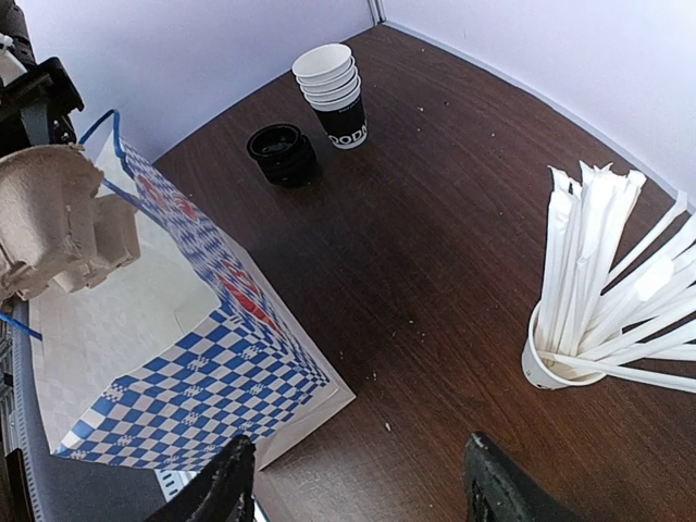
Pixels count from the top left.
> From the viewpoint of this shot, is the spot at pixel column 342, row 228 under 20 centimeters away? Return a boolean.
false
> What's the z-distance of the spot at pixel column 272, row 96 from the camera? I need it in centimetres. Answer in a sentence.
From where the picture was taken, the spot at pixel column 272, row 96 is about 74.0 centimeters away.
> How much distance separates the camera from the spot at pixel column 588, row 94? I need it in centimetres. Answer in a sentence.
Judging by eye, the spot at pixel column 588, row 94 is 47.7 centimeters from the camera.
